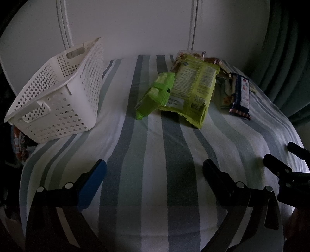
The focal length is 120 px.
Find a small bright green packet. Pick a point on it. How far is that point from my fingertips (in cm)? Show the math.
Where the fingertips would meet: at (154, 159), depth: about 13.1 cm
Small bright green packet: at (155, 95), depth: about 16.4 cm
Forward = object depth - fingertip depth = 16.4 - 13.1 = 3.3 cm
Right of the fingertips: about 0.1 cm
Down from the fingertips: about -8.1 cm
Total distance = sqrt(forward^2 + right^2 + down^2) = sqrt(3.3^2 + 0.1^2 + (-8.1)^2) = 8.7 cm
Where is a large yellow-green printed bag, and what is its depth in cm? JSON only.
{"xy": [194, 87], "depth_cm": 17.8}
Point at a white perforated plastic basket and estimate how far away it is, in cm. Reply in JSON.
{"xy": [58, 97], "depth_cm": 10.6}
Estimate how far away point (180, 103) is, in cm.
17.9
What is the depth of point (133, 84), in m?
0.25
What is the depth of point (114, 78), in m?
0.27
